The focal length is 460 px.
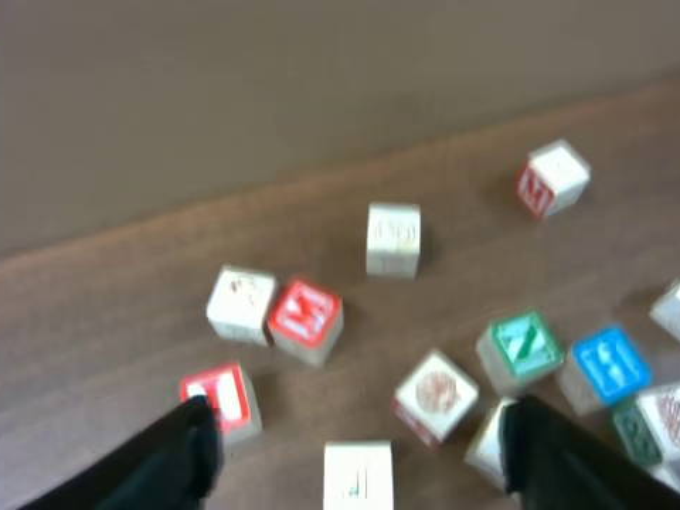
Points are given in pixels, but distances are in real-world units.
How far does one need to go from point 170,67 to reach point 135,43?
0.020 meters

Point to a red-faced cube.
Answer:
(221, 401)

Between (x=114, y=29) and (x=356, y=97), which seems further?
(x=356, y=97)

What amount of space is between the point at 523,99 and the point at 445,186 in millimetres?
104

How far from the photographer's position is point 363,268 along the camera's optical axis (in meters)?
0.287

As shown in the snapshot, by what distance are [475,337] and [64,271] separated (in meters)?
0.256

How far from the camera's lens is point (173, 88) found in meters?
0.250

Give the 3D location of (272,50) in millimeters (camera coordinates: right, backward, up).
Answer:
(-36, -249, 110)

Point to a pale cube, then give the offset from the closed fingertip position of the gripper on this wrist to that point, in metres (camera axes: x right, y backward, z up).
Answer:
(241, 303), offset (-0.056, -0.151, 0.008)

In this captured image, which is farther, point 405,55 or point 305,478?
point 405,55

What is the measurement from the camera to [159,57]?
9.16 inches

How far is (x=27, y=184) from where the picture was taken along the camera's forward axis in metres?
0.271

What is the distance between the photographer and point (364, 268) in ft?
0.942

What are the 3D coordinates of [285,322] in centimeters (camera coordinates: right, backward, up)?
(-2.8, -23.9, -3.5)

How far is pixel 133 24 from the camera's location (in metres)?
0.216

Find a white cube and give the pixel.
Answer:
(360, 475)

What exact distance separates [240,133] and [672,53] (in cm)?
35.2

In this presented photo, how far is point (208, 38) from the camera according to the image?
0.233 meters

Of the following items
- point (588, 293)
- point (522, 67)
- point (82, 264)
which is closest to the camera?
point (588, 293)

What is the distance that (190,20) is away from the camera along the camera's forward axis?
223 millimetres
